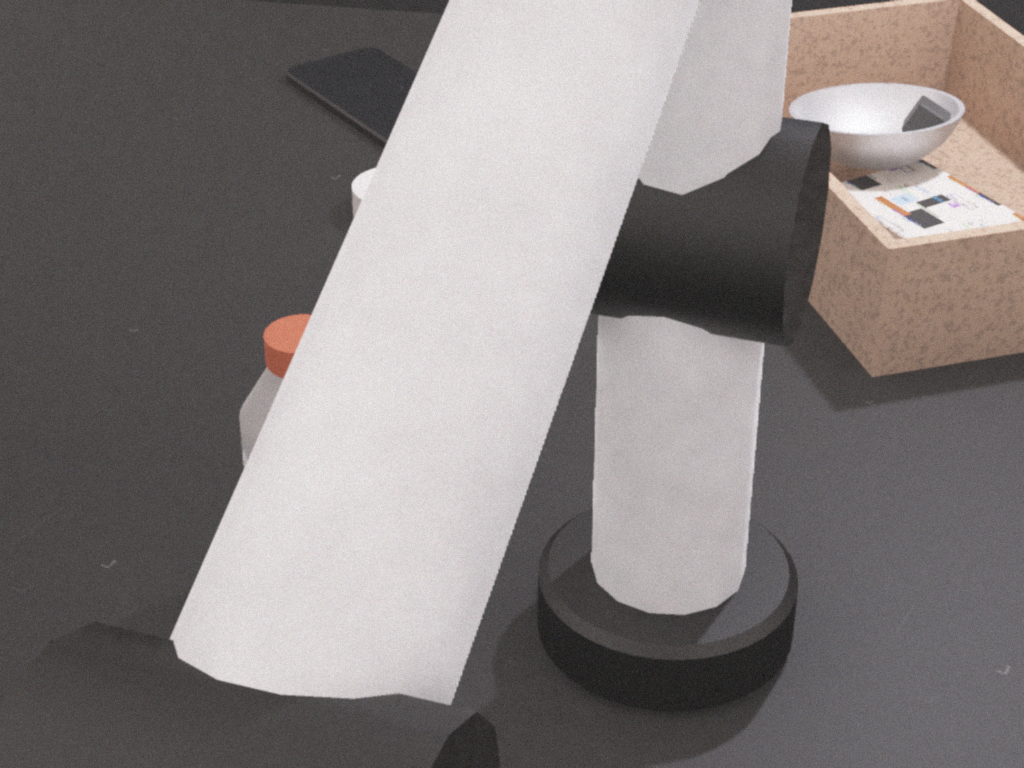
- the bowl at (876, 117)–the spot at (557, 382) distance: 745 mm
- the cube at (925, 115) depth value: 1073 mm
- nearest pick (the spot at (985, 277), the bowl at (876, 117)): the spot at (985, 277)
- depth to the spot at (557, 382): 437 mm
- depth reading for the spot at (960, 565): 820 mm
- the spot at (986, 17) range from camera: 1162 mm
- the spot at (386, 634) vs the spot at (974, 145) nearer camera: the spot at (386, 634)
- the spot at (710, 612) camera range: 740 mm
